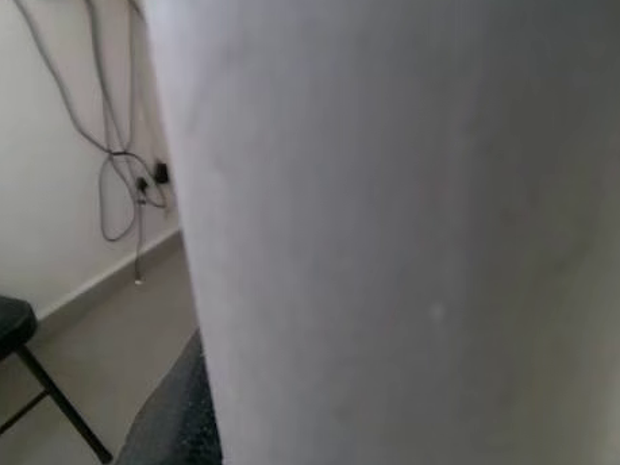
Question: how far between the leg at <438, 214> and the surface at <449, 412>
Answer: 0.02 m

Question: Tell me the distance from the camera to the surface at <323, 69>.
Answer: 0.04 m

Question: From the camera, how far is the surface at <576, 229>?
Answer: 0.04 m

Question: depth from camera for the leg at <438, 214>
Answer: 0.04 m

